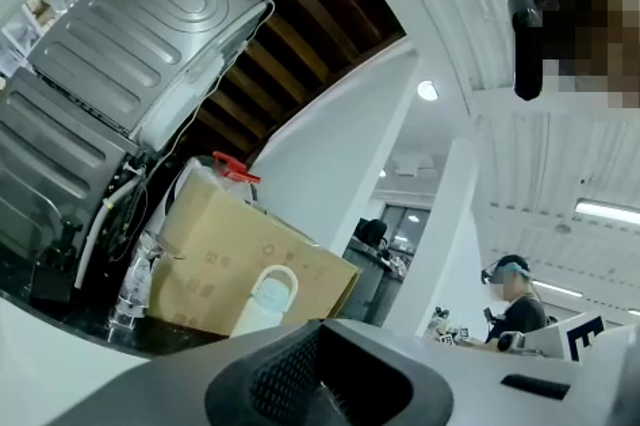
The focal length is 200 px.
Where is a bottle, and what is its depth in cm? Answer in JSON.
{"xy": [269, 300], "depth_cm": 41.3}
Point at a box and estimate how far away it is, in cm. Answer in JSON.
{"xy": [225, 240], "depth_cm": 41.2}
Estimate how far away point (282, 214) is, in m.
1.340
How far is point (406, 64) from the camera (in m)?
1.234
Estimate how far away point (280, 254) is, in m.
0.496
